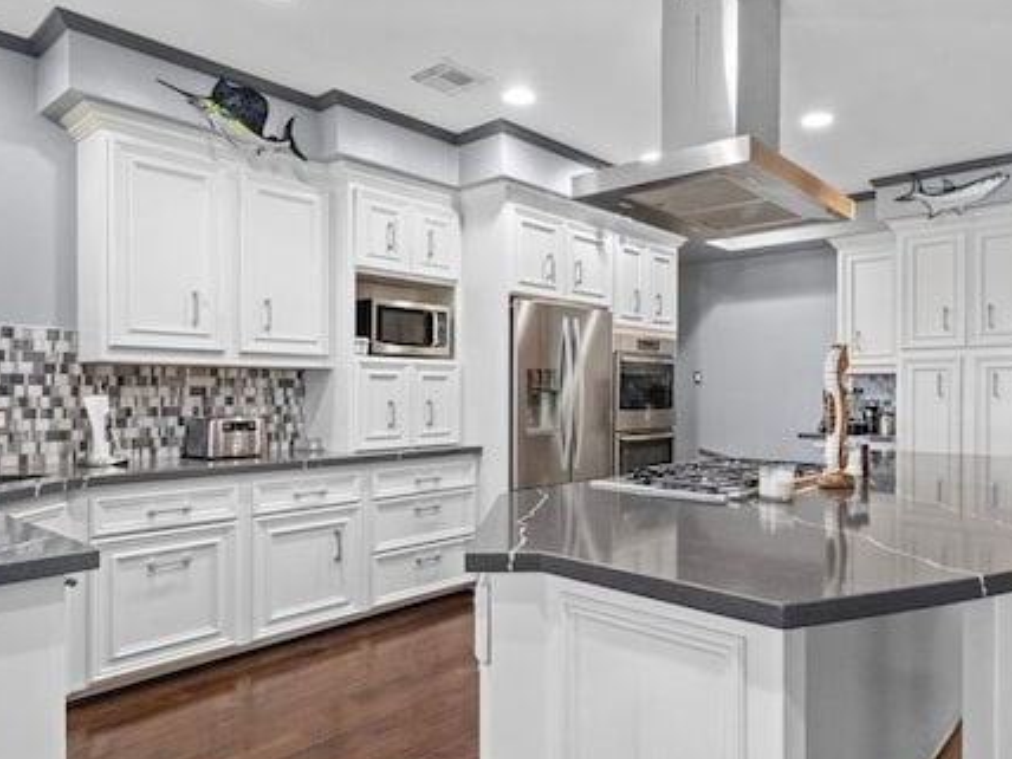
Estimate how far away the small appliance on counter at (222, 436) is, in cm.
349.0
